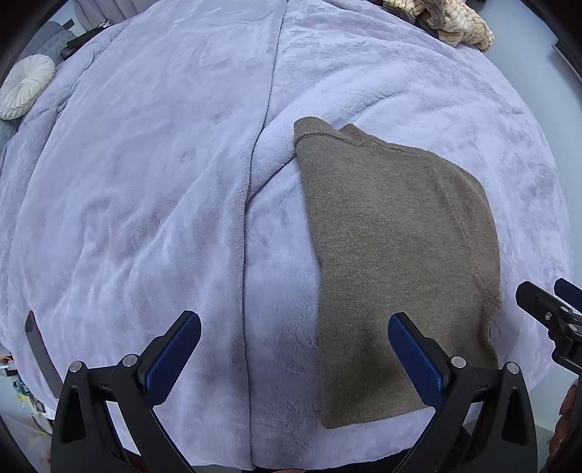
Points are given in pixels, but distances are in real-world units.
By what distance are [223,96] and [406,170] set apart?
245 millimetres

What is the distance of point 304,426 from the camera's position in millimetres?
170

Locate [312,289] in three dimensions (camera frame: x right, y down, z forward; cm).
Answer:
(1.8, 3.7, 20.1)

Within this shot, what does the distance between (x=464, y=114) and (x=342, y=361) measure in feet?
1.313

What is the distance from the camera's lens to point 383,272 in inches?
6.90

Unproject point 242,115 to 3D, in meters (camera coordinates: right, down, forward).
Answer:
(-0.060, -0.162, 0.237)

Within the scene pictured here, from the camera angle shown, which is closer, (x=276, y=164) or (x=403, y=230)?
(x=403, y=230)

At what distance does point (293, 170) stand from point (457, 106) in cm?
31.4

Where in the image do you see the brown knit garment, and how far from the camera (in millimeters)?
[397,262], 177 millimeters

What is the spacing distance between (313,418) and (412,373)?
15.1cm

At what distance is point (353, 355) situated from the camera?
0.161 metres

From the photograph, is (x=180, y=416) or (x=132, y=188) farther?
(x=132, y=188)

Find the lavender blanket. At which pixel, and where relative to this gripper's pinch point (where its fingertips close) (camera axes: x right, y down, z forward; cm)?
(146, 182), offset (-17.1, -11.2, 8.7)

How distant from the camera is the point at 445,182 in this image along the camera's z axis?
19.4 cm

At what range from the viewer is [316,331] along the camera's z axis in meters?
0.193

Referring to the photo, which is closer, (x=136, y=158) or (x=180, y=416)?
(x=180, y=416)

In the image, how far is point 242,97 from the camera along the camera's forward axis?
24.3 cm

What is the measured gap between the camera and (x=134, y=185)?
21.6cm

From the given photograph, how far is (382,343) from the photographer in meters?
0.160
